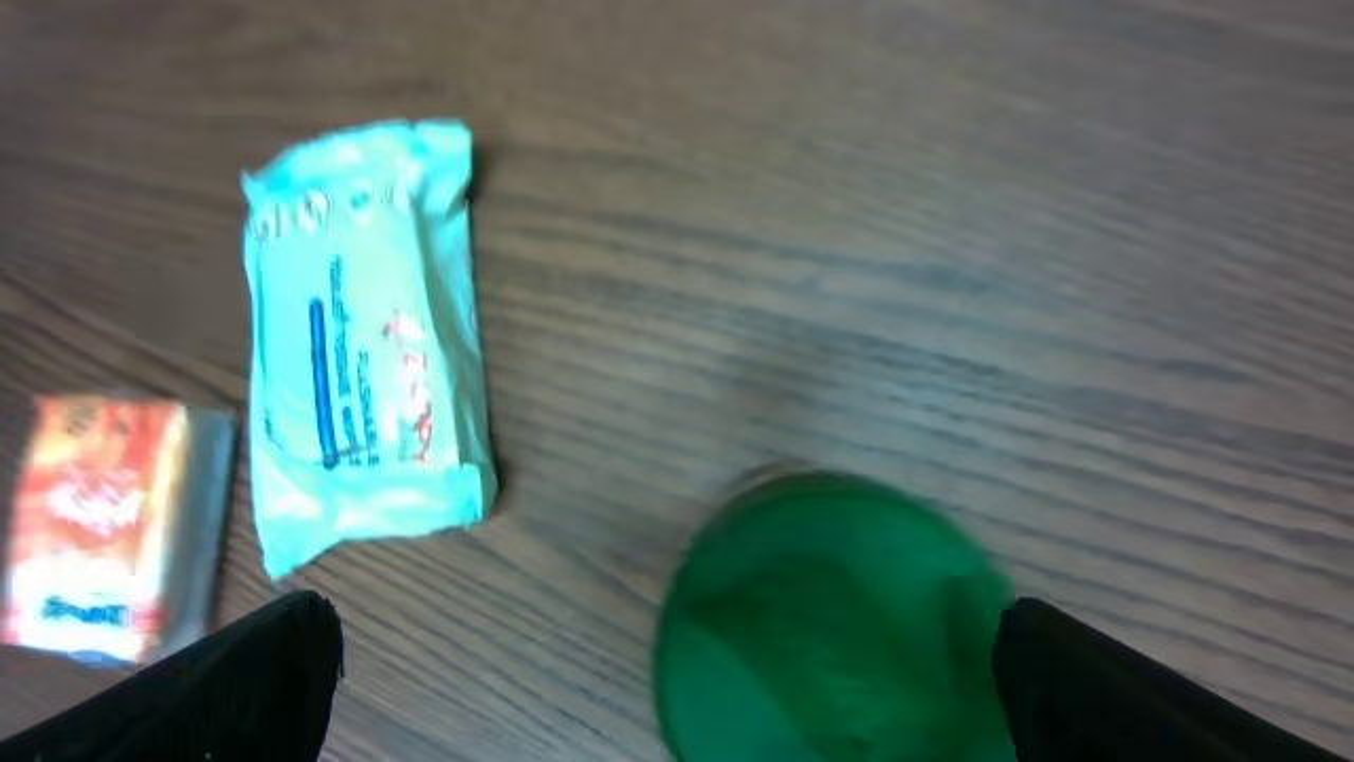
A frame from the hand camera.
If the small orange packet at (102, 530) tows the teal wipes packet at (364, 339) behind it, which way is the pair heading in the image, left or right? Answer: Left.
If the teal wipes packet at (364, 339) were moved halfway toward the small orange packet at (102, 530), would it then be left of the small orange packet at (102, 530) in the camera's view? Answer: No.
